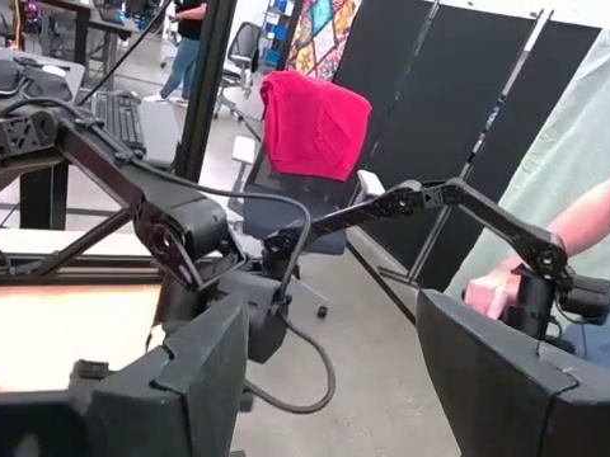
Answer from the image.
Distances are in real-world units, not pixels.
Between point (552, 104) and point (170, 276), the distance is 2.27 m.
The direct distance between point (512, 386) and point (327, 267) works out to 2.71 m.
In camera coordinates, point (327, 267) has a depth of 2.76 m.
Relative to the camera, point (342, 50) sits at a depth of 3.49 m.
